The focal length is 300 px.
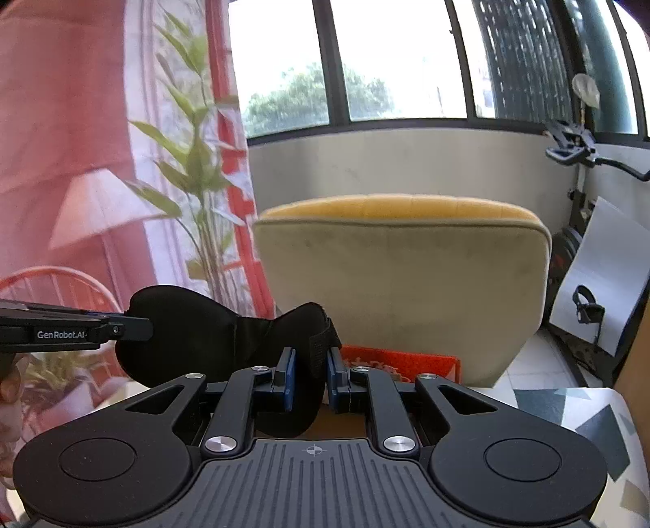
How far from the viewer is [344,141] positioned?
1427 mm

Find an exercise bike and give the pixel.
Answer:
[583,156]

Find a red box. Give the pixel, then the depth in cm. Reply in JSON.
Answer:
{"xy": [402, 363], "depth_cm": 36.2}

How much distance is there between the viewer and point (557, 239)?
1.056 m

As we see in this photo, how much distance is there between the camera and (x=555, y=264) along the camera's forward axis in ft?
3.512

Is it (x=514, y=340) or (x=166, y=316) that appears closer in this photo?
(x=166, y=316)

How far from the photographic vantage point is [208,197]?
722 millimetres

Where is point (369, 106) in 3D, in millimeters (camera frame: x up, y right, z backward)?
(974, 324, -1435)

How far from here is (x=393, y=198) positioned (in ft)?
1.018

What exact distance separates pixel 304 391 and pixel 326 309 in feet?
0.994

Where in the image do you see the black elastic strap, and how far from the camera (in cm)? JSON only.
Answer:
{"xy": [321, 345], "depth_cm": 13.8}

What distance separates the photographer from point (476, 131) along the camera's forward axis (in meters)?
1.206

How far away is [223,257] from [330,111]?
3.888ft

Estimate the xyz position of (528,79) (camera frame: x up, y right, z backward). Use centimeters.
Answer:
(114.8, 122.0, -106.5)

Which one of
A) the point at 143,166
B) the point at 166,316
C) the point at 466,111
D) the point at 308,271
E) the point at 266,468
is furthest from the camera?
the point at 466,111

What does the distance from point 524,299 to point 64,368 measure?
2.487 ft

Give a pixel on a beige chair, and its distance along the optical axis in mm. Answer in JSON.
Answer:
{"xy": [402, 292], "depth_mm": 360}

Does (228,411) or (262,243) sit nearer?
(228,411)

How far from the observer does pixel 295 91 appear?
4.945 feet

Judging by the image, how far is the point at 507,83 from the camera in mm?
1127

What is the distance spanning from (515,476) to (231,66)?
985mm
